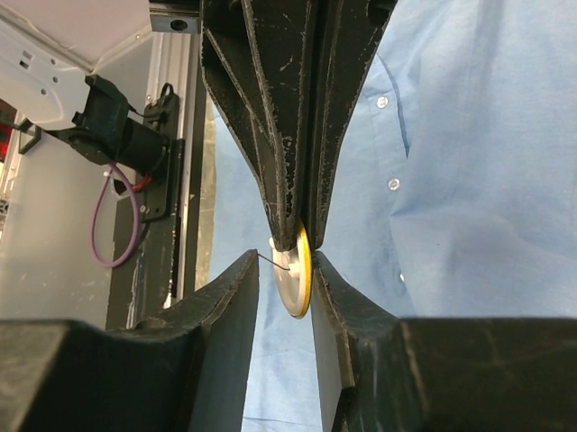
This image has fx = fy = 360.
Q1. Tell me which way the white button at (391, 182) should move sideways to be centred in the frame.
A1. Left

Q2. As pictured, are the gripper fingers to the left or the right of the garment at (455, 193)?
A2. Left

